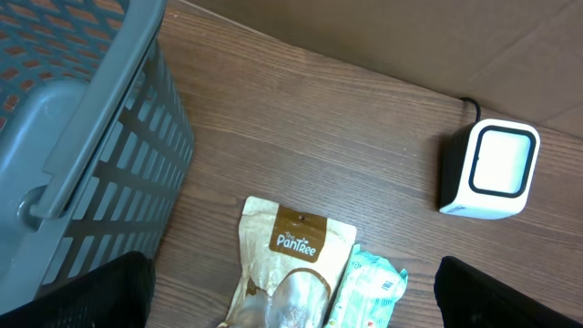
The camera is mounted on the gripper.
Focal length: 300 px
Describe the move, relative to the hand, that would put the fingertips at the grey basket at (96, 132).

Move the gripper 3.9 inches left, 0.9 inches up and 2.7 inches forward.

Say the depth of the teal pack.

I'd estimate 14.7 inches.

how much further does the gripper need to advance to be level with the Pantree pouch at (296, 242)

About 8.6 inches.

How far left or right should I steer the arm to line up with the Pantree pouch at (296, 242)?

Close to 0.2 inches right.

The gripper must shift which way to line up with the teal pack, left or right?

I'd say right.

